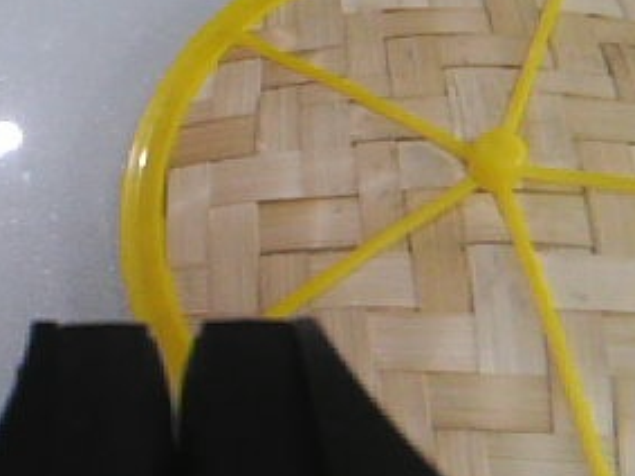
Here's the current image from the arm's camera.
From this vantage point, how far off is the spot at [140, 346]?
11.0 cm
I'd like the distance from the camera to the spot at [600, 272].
32.4 cm
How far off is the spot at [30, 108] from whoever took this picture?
38.4 cm
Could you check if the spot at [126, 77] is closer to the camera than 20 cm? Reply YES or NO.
NO
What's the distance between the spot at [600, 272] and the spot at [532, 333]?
2.6 cm
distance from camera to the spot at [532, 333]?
31.8 cm
